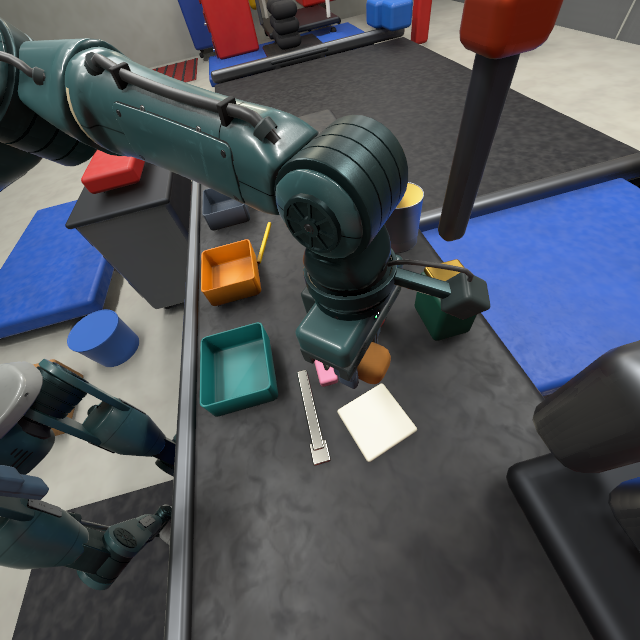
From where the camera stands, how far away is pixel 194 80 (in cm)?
521.6

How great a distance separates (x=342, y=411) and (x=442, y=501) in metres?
0.167

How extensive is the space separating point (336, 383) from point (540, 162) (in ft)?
8.508

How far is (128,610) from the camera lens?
1077 mm

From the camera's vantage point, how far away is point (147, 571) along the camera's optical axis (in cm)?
113.7

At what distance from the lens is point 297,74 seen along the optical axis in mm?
4154

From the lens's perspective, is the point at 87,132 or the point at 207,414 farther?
the point at 207,414

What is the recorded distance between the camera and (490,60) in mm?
275

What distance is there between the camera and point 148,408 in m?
1.566

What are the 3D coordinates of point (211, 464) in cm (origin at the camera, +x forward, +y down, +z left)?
(43.5, 21.3, 16.0)

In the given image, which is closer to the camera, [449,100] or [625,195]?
[625,195]

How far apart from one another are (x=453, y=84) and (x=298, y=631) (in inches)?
169.49

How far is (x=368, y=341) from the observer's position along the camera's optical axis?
25.4 centimetres

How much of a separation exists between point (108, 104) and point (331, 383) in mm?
403

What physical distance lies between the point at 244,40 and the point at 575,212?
5.715 m

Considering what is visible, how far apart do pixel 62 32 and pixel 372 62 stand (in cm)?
621.9

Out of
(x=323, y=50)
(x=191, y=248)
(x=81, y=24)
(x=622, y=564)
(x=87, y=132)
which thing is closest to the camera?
(x=87, y=132)

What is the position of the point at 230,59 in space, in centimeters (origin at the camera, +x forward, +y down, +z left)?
(491.5, -433.7, 149.0)

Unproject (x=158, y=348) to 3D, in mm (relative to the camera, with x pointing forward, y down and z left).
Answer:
(1795, 173, 982)

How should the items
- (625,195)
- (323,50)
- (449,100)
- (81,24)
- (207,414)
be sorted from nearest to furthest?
(207,414), (625,195), (449,100), (323,50), (81,24)

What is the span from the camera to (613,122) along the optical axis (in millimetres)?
2540

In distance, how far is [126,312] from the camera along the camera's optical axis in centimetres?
201.8

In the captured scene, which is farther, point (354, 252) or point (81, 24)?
point (81, 24)
